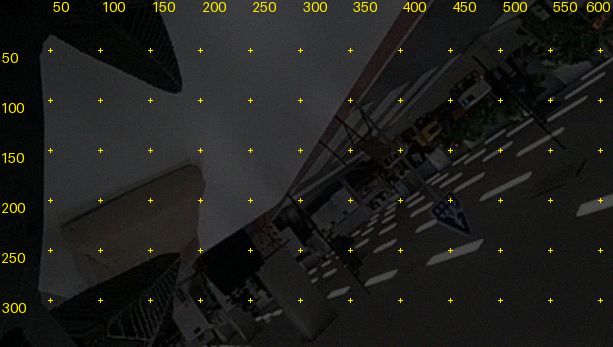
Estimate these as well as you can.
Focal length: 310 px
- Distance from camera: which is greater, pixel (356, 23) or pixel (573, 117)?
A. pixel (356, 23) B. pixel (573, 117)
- B
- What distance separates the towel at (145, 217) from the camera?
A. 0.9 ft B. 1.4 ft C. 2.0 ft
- B
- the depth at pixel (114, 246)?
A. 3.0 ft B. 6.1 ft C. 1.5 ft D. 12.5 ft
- C
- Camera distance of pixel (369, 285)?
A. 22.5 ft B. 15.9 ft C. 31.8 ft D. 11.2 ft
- A
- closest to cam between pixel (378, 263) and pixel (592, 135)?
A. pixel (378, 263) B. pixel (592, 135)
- B
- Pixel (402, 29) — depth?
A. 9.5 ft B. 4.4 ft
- A
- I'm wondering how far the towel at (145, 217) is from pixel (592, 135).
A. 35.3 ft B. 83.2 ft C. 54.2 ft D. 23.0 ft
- D
